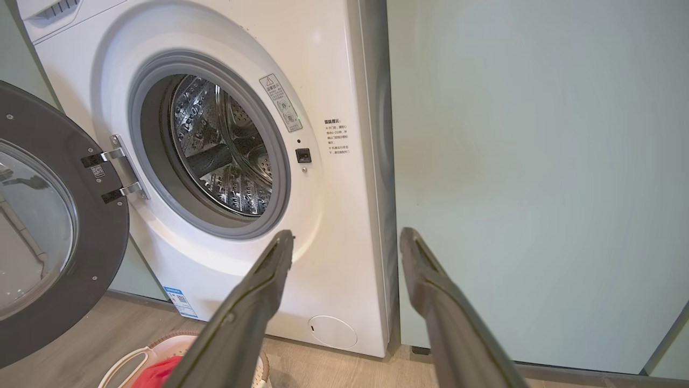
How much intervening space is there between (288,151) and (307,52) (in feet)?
0.487

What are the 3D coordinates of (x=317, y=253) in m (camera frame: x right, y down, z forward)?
(-0.047, 0.101, 0.469)

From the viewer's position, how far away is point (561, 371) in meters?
0.463

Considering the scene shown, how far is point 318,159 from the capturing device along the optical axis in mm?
400

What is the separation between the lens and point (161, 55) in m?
0.399

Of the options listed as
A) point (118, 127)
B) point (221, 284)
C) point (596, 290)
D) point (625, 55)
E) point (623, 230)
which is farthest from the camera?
point (221, 284)

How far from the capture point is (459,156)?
33.4 centimetres

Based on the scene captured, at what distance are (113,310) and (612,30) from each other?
1.339 m

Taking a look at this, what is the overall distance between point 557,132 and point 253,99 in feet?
1.302

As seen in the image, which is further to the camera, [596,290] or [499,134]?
[596,290]

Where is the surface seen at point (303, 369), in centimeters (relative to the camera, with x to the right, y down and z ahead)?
(-9.2, 39.4, 59.6)

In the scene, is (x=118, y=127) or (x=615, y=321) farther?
(x=118, y=127)

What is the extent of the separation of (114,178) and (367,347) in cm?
62.4

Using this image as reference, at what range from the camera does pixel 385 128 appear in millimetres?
354

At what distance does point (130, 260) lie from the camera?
68.7cm

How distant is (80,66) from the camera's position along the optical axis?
1.408 feet

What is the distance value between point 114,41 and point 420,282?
1.867 feet

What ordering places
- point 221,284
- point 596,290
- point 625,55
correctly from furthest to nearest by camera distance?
point 221,284, point 596,290, point 625,55

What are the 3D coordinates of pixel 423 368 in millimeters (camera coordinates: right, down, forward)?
(171, 371, 563)

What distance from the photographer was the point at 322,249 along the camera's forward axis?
1.515 feet

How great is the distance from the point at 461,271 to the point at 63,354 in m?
1.104

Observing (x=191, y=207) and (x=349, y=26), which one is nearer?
(x=349, y=26)

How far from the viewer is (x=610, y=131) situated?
0.918 ft
